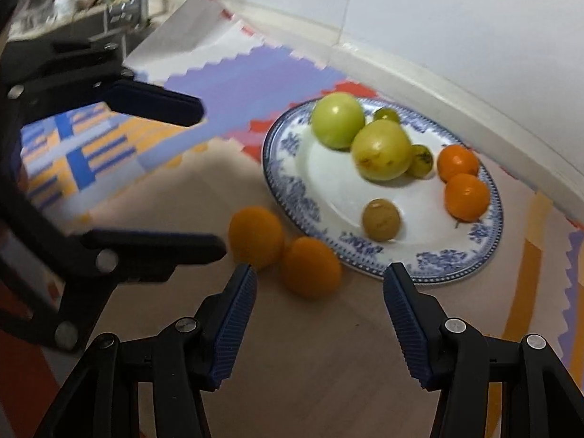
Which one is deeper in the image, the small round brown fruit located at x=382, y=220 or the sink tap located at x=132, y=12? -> the sink tap
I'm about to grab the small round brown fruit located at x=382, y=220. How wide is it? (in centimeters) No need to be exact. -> around 3 centimeters
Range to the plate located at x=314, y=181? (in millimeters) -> around 225 millimeters
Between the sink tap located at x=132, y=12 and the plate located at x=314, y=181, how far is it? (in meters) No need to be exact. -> around 0.62 meters
